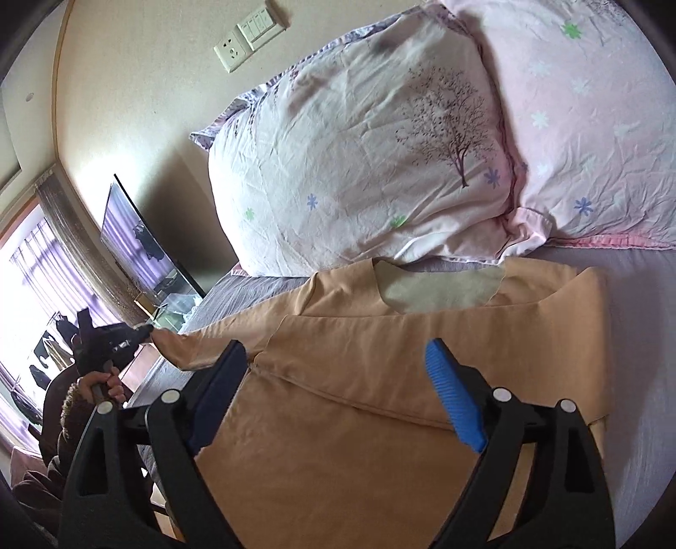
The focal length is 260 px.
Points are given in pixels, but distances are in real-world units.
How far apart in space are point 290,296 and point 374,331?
18.2 centimetres

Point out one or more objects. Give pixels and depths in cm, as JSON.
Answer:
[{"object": "tan shirt", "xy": [380, 393], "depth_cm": 22.6}]

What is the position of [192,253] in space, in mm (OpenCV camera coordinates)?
(-551, -88, 883)

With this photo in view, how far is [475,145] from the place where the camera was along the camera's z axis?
9.28 inches

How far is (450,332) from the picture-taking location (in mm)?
242

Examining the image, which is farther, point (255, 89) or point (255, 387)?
point (255, 89)

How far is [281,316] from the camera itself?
388mm

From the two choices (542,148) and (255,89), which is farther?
(255,89)

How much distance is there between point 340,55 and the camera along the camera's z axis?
228 millimetres

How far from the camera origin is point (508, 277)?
0.245 meters

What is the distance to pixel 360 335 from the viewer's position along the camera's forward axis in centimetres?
29.4

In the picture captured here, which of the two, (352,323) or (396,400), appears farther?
(352,323)

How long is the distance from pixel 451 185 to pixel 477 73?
0.146m

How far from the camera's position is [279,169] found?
329mm

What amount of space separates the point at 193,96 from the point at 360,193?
0.533 m

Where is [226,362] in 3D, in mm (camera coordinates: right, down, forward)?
(-43, 34, 92)

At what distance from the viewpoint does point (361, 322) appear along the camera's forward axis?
1.017ft

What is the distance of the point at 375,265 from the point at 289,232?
0.439 feet
